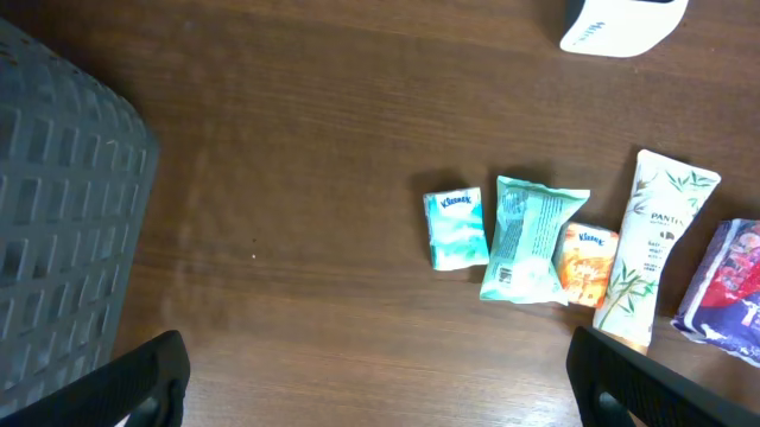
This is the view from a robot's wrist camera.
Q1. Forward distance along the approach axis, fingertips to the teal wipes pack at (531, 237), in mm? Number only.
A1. 240

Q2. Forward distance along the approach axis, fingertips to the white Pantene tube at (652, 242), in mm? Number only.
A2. 242

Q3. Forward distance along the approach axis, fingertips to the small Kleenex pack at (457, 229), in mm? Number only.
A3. 251

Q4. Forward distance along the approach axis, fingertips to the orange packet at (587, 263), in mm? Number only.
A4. 245

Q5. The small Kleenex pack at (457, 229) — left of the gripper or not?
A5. no

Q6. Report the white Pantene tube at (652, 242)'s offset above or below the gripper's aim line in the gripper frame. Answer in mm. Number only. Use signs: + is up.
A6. -110

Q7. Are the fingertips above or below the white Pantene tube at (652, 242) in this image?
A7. below

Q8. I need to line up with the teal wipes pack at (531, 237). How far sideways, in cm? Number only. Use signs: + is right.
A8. 13.9

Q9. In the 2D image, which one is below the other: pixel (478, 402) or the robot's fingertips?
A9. pixel (478, 402)

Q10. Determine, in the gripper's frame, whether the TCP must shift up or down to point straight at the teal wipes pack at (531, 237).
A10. down

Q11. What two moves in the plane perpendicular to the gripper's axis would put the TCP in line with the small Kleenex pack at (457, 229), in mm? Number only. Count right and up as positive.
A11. [72, -101]

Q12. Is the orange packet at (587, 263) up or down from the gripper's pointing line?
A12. down

